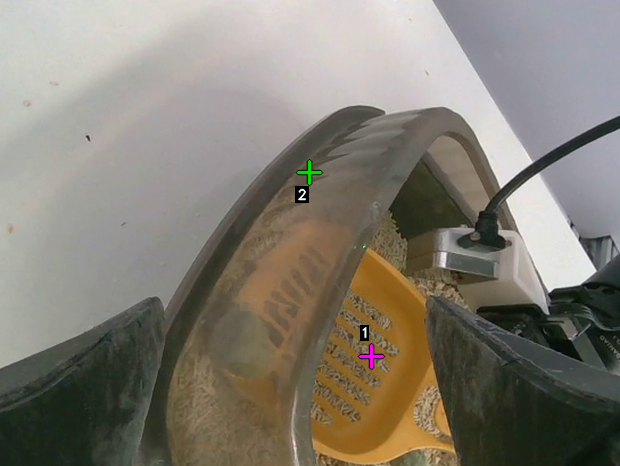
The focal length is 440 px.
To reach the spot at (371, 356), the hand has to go right.
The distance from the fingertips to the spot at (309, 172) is 0.086 m.
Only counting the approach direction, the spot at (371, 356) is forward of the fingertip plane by 0.034 m.
